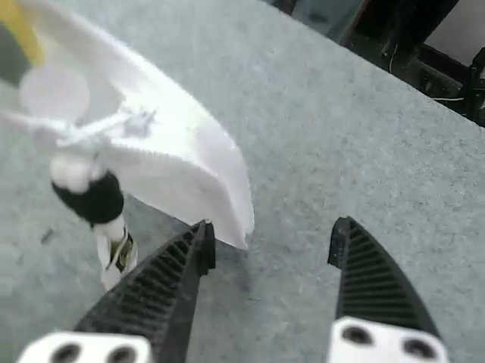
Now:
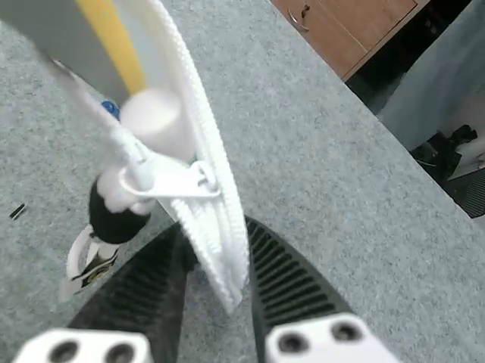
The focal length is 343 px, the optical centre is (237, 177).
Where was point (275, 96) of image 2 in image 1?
[262, 71]
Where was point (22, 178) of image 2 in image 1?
[45, 207]
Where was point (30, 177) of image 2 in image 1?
[51, 205]
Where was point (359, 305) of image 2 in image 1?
[396, 251]
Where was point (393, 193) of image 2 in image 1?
[408, 133]
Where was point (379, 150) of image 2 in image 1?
[382, 95]
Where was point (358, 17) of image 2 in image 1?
out of view
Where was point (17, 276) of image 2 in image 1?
[59, 294]
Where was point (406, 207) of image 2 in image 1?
[425, 143]
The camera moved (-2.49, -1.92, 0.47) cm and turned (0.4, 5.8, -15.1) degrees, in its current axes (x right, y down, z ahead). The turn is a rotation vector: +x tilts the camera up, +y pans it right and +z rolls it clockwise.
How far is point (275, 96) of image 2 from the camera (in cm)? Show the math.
Same point in image 1: (262, 71)
Lens distortion: small
Corrected for the turn = (262, 71) rotated by (-0.4, -5.8, 15.1) degrees = (254, 80)
Disparity in x = 254 - 275 = -21 px
Pixels from centre = 254 - 237 = 17 px
Depth = (focal length * move right - pixels from centre * move ahead) / disparity = (343 * (-2.49) - 17 * 0.47) / (-21) = (-854.07 - 7.99) / (-21) = -862.06 / (-21) = 41.1 cm
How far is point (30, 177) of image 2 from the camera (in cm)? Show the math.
Same point in image 1: (51, 205)
Lens distortion: small
Corrected for the turn = (51, 205) rotated by (-0.4, -5.8, 15.1) degrees = (2, 152)
Disparity in x = 2 - 30 = -28 px
Pixels from centre = 2 - 237 = -235 px
Depth = (focal length * move right - pixels from centre * move ahead) / disparity = (343 * (-2.49) - (-235) * 0.47) / (-28) = (-854.07 - (-110.45)) / (-28) = -743.62 / (-28) = 26.6 cm
